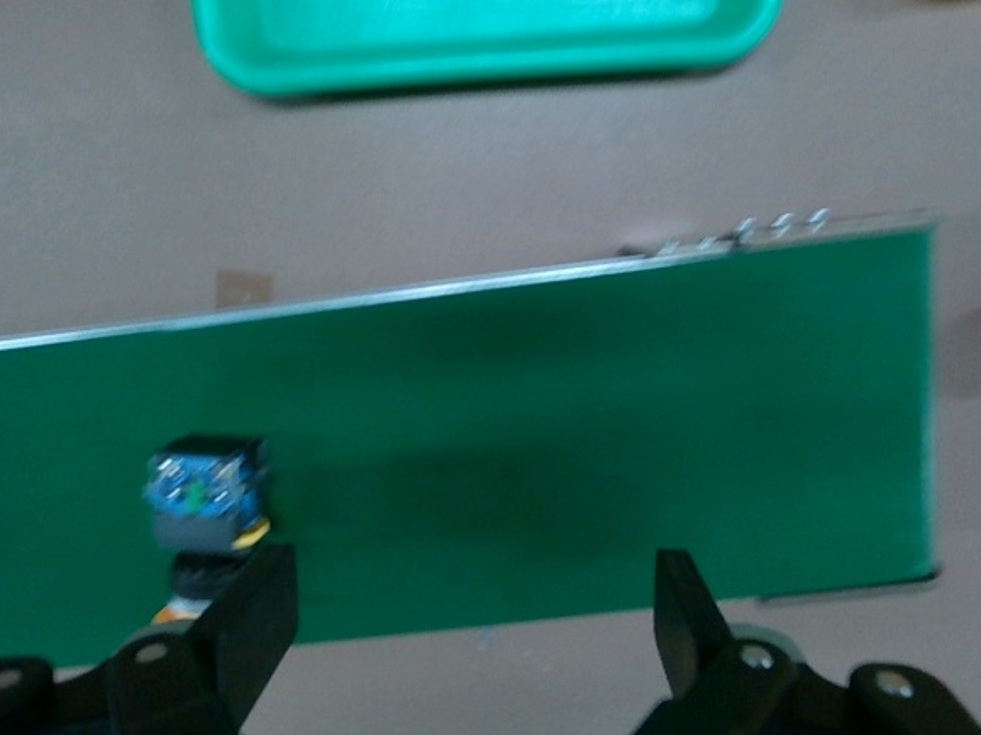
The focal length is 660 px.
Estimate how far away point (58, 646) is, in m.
0.290
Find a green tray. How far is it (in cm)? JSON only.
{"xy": [319, 24], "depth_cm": 30.2}
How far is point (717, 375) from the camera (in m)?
0.262
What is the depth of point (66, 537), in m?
0.280
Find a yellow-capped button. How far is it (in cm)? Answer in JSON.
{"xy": [200, 498], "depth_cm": 25.7}
